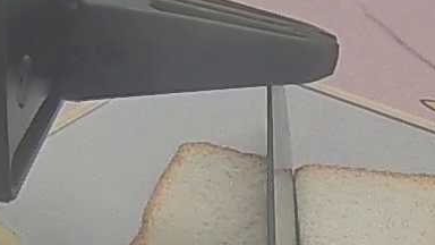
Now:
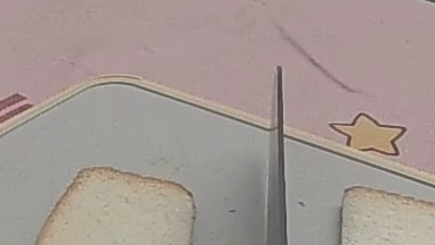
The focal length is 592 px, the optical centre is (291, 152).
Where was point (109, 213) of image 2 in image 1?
[216, 180]
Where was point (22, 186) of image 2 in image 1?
[122, 154]
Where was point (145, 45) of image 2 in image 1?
hidden
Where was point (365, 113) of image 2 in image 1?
out of view
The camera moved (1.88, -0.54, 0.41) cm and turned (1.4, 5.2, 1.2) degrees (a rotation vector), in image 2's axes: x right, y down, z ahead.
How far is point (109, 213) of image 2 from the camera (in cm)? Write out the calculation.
Same point in image 1: (216, 180)
Lens distortion: too large to triangulate
Depth: about 20.3 cm
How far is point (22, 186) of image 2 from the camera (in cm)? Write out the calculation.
Same point in image 1: (122, 154)
Lens distortion: too large to triangulate
Depth: about 23.1 cm
